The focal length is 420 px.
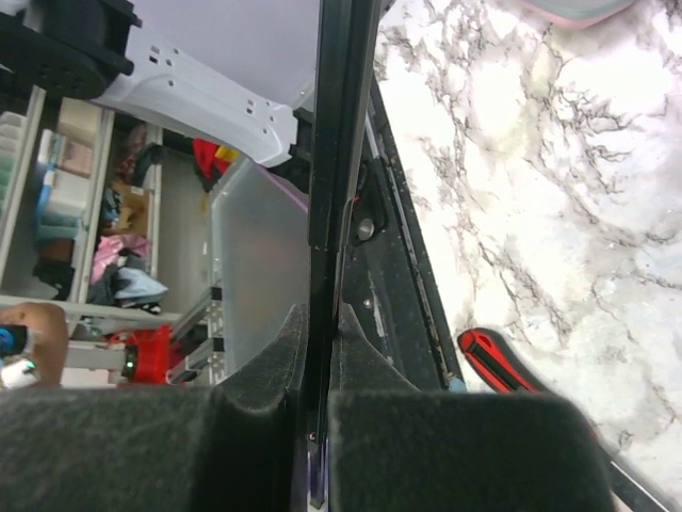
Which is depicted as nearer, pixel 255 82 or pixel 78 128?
pixel 255 82

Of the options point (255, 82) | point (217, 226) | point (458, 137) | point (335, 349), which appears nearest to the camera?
point (335, 349)

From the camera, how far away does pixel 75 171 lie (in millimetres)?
2178

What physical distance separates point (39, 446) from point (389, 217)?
1.756 ft

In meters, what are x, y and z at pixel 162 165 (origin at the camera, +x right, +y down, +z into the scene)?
(-1.152, -0.586, 2.644)

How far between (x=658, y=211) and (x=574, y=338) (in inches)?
4.65

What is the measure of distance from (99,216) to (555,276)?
230.0 cm

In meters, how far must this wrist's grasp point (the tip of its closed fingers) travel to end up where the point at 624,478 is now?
0.290

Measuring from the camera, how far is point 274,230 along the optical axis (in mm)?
792

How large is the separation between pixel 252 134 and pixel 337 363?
0.417m

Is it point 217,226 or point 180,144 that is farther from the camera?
point 180,144

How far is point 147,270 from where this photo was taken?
2.108 meters

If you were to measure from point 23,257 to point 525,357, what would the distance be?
7.798ft

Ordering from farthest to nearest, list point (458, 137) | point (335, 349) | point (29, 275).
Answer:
1. point (29, 275)
2. point (458, 137)
3. point (335, 349)

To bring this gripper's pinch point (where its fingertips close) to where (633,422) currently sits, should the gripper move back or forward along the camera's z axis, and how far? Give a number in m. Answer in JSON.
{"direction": "forward", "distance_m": 0.159}

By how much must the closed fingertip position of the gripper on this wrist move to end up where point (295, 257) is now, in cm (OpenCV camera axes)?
(-7.6, -2.1, 56.7)

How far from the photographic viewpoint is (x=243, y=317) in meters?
0.829

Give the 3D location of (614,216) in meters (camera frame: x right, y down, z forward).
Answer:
(0.224, -0.035, 0.343)

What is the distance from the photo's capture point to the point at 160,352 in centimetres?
106.2

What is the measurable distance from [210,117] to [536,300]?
1.211ft

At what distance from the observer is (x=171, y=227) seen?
8.094ft

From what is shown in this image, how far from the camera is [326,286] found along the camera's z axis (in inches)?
3.72

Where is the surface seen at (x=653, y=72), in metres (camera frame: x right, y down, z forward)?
(0.254, -0.152, 0.339)

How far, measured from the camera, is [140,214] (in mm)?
2279

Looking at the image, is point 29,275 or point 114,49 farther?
point 29,275

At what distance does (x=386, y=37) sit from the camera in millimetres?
630

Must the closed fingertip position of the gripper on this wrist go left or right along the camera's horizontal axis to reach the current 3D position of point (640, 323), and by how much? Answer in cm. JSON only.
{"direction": "right", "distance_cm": 23.2}
